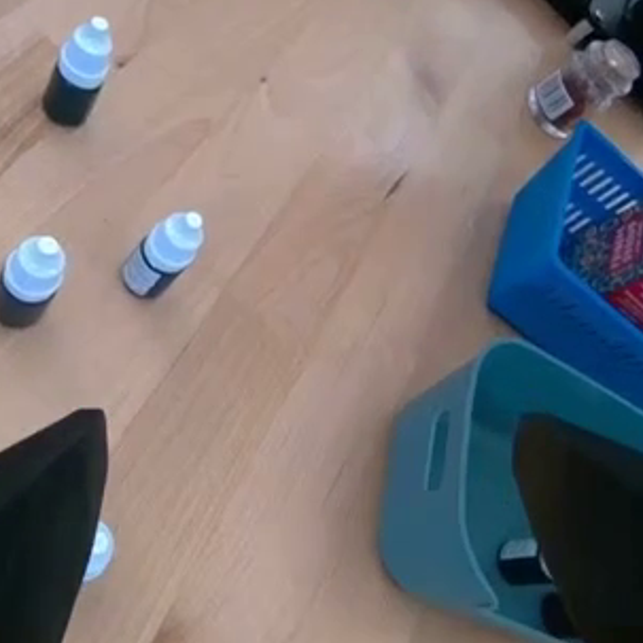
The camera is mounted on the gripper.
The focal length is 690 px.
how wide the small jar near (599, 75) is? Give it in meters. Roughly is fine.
0.04 m
